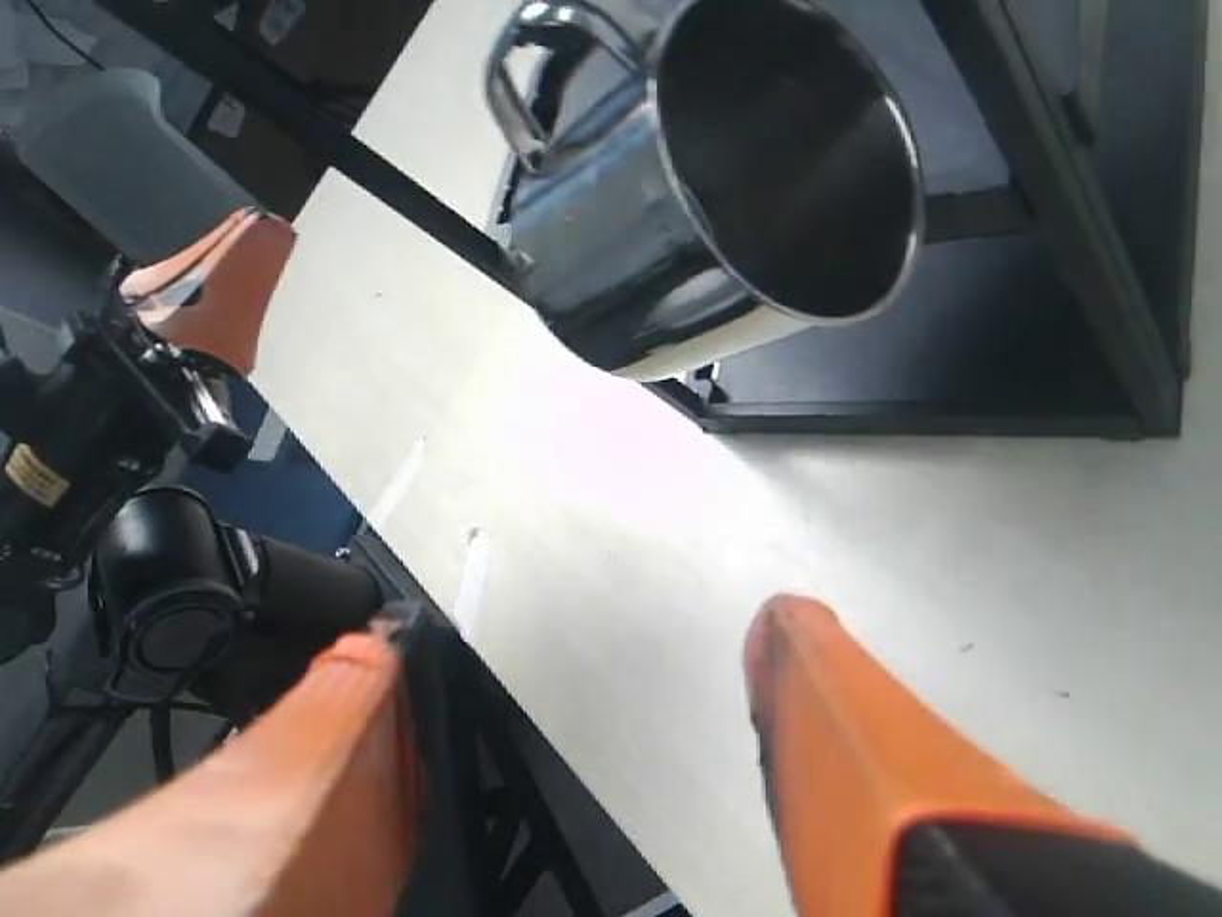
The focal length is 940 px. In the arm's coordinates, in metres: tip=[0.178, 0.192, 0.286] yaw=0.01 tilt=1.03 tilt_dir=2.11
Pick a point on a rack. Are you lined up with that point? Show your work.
Rack: at (1070, 191)
Where the gripper would land if it went straight down: (1149, 829)
Offset right in the image ≈ 0.049 m, ignoring height (the point only appears left of the landing spot because of the viewpoint)
Offset up in the image ≈ 0.146 m
Image right, in the arm's axes = (cos(yaw), sin(yaw)) = (cos(0.01), sin(0.01)) = (1.000, 0.010)
Image up, in the arm's axes = (-sin(yaw), cos(yaw)) = (-0.010, 1.000)
Move = offset right · image right + offset up · image up = 0.049 · (1.000, 0.010) + 0.146 · (-0.010, 1.000) = (0.048, 0.146) m
Goal = tip + move = (0.178, 0.192) + (0.048, 0.146) = (0.226, 0.338) m
Distance to move = √(0.048² + 0.146²) = 0.154 m
Lined up (within 0.02 m)? 0.154 ≥ 0.02, so no
